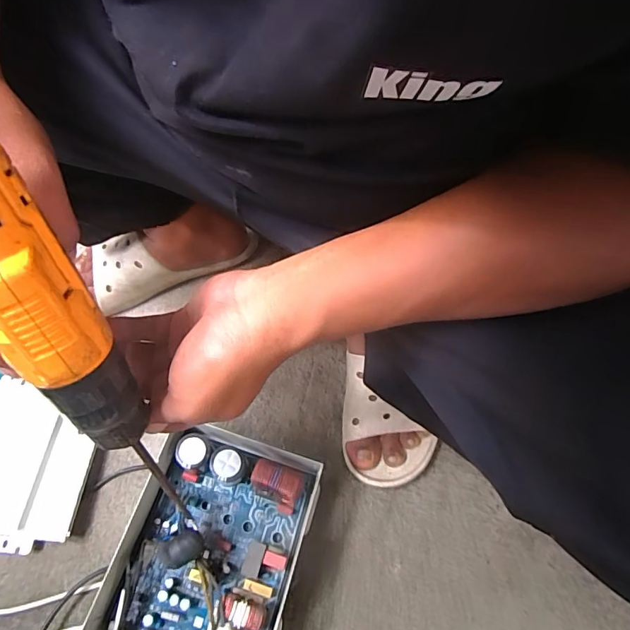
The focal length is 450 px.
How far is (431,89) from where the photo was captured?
0.608 ft

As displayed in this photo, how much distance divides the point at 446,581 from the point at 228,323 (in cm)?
41.3

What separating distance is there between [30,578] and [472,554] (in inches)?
18.55

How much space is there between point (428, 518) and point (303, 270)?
0.383 meters

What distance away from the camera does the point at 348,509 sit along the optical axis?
1.661 ft

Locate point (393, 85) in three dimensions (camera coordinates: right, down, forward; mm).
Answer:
(30, -91, 184)

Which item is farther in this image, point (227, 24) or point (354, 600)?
point (354, 600)

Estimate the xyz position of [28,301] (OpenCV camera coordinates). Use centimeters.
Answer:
(-12.0, -0.5, 17.9)

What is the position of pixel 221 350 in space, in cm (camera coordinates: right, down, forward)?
(-5.1, 1.9, 24.0)

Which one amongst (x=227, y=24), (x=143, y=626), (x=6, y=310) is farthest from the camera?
(x=143, y=626)

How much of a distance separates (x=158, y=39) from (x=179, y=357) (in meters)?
0.173

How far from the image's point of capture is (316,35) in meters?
0.182

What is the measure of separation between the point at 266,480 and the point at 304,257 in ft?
0.832

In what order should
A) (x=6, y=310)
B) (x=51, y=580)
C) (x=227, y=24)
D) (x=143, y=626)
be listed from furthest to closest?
(x=51, y=580), (x=143, y=626), (x=227, y=24), (x=6, y=310)

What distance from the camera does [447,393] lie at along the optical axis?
0.297 metres

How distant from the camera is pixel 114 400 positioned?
23.7cm

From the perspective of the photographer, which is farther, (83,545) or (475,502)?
(475,502)

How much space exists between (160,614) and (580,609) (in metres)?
0.426

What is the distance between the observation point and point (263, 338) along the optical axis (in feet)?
0.792

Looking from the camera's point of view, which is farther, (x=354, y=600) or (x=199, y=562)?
(x=354, y=600)

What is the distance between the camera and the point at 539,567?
50.1 centimetres

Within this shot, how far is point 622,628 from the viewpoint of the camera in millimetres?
483

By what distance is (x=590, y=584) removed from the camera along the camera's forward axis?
0.499 m
